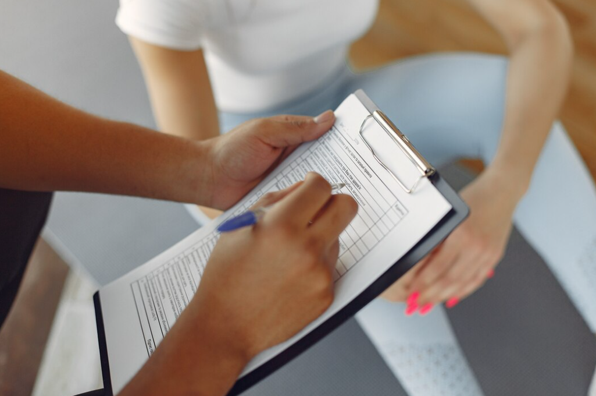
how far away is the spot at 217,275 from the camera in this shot 0.771 metres
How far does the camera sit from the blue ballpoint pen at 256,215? 0.778 metres
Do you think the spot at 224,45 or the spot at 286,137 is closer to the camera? The spot at 286,137
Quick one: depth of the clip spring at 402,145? 0.818 metres
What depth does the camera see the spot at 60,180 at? 0.940 metres
